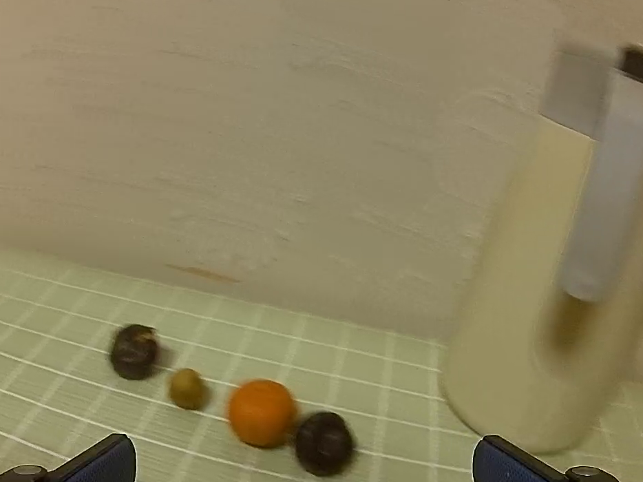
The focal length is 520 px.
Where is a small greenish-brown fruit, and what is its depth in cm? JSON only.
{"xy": [186, 388], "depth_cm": 32.5}
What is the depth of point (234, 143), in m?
0.41
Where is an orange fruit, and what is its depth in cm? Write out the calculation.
Pixel: (262, 406)
Edges: (228, 402), (292, 423)
Span in the image = √((292 - 228)² + (423 - 402)²) = 67 px
Real span ≈ 4.1 cm
Depth = focal length × real span / span in the image = 520 × 4.1 / 67 = 31.8 cm
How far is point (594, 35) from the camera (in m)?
0.30
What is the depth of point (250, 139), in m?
0.40
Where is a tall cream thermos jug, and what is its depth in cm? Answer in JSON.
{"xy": [564, 285], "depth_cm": 22.1}
